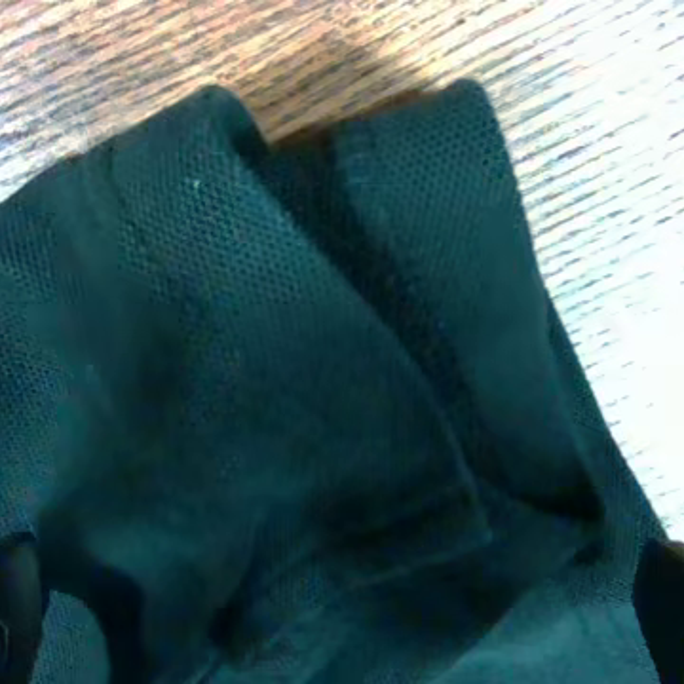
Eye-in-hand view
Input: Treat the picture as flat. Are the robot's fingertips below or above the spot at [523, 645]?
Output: Above.
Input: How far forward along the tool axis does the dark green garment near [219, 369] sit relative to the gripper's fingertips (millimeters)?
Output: 11 mm.
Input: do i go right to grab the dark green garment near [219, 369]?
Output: No.
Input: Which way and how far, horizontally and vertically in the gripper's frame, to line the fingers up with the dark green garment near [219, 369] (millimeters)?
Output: 20 mm to the left / 29 mm up.
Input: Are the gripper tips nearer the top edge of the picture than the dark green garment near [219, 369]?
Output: No.
